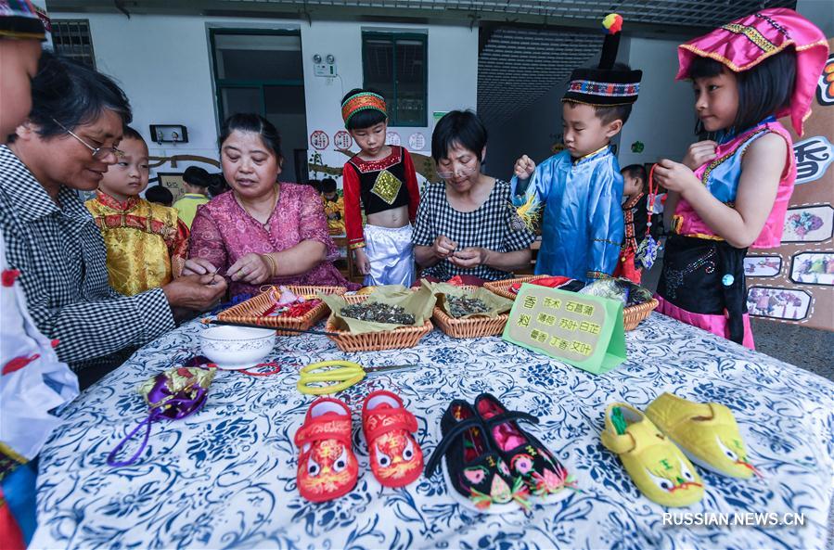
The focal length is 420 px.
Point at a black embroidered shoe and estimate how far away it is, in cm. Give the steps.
Location: (475, 465)
Edge pixels: (443, 414), (506, 512)
Span in the image = √((506 - 443)² + (512 - 414)²) = 117 px
Physical span ≈ 12.3 cm
Distance from the camera = focal length × physical span / span in the image = 420 × 12.3 / 117 = 44.2 cm
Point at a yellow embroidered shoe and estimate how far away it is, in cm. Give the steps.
Location: (703, 433)
Edge pixels: (655, 399), (759, 474)
Span in the image = √((759 - 655)² + (474 - 399)²) = 128 px
Physical span ≈ 14.2 cm
Distance from the camera = focal length × physical span / span in the image = 420 × 14.2 / 128 = 46.6 cm
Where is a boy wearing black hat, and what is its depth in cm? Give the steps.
Location: (583, 172)
Edge pixels: (562, 275), (614, 14)
Span in the image = √((614 - 562)² + (275 - 14)²) = 266 px
Physical span ≈ 64.7 cm
Distance from the camera = focal length × physical span / span in the image = 420 × 64.7 / 266 = 102.2 cm
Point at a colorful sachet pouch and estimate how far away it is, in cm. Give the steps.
Location: (168, 402)
Edge pixels: (108, 464), (202, 367)
Span in the image = √((202 - 108)² + (464 - 367)²) = 135 px
Physical span ≈ 17.5 cm
Distance from the camera = focal length × physical span / span in the image = 420 × 17.5 / 135 = 54.4 cm
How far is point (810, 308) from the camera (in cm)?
112.4
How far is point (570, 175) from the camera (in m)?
1.056
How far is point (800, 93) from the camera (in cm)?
77.7
